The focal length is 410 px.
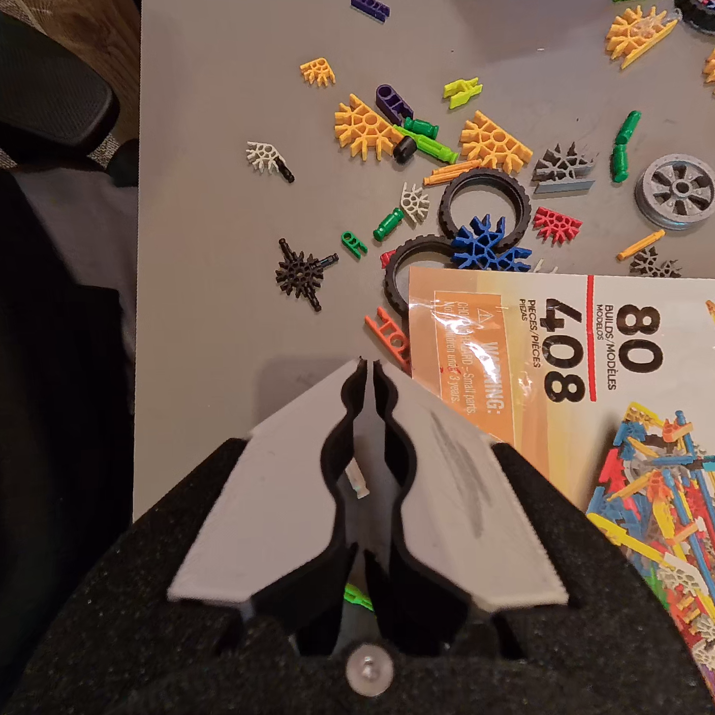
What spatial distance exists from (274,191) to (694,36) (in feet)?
0.811

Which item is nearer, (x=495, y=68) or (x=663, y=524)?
(x=663, y=524)

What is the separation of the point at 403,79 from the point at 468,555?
255mm

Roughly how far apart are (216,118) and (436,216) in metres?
0.130

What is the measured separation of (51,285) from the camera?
0.283m

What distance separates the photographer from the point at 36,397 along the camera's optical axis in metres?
0.230

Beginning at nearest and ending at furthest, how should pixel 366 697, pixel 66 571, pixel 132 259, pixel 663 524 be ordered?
1. pixel 366 697
2. pixel 663 524
3. pixel 66 571
4. pixel 132 259

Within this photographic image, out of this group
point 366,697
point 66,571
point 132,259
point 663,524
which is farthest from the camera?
point 132,259

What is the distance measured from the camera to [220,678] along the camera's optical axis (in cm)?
4.6

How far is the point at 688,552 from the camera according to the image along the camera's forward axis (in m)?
0.156

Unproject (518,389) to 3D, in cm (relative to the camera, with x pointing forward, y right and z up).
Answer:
(17.2, 6.9, -1.6)

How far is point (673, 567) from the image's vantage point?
0.154 metres

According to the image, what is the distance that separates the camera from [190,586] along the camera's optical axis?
0.202 feet

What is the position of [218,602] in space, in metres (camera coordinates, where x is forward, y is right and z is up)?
(0.059, -0.021, -0.038)

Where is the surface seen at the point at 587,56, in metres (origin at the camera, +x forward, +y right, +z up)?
(0.243, 0.127, 0.161)

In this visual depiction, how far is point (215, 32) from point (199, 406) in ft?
0.697

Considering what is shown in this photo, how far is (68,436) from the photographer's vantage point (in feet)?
0.796

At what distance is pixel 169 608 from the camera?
0.059 meters

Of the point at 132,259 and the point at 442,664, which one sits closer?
the point at 442,664

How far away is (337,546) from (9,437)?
8.64 inches

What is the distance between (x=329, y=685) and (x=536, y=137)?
259mm

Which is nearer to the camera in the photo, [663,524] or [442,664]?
[442,664]

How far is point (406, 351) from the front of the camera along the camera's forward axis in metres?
0.193
